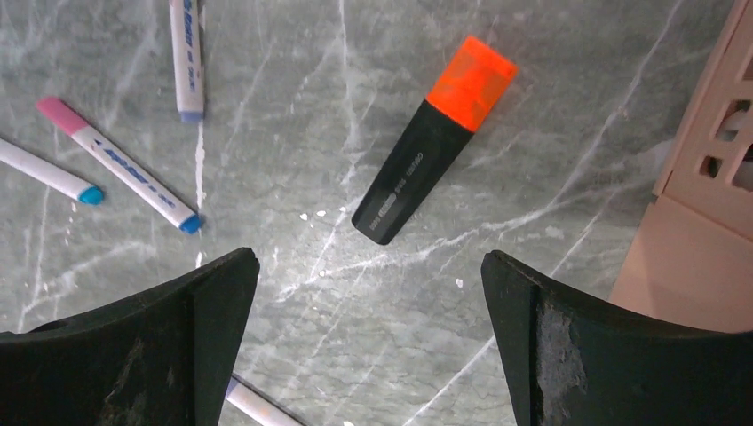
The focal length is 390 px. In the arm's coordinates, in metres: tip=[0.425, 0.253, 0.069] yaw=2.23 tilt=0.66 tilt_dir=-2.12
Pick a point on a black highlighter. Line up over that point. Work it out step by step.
Black highlighter: at (408, 183)
Where the gripper would land: (397, 225)
Gap right in the picture ≈ 0.006 m
Gap up in the picture ≈ 0.022 m
Picture right, in the arm's axes = (cos(yaw), sin(yaw)) = (cos(2.23), sin(2.23)) = (-0.612, 0.790)
Picture up, in the arm's axes = (-sin(yaw), cos(yaw)) = (-0.790, -0.612)
Move = gap right × picture right + gap up × picture up = 0.006 × (-0.612, 0.790) + 0.022 × (-0.790, -0.612) = (-0.021, -0.009) m
Goal = tip + move = (0.425, 0.253) + (-0.021, -0.009) = (0.404, 0.244) m
Length of the move = √((-0.021)² + (-0.009)²) = 0.023 m
Already lined up (within 0.02 m)? 0.023 ≥ 0.02, so no
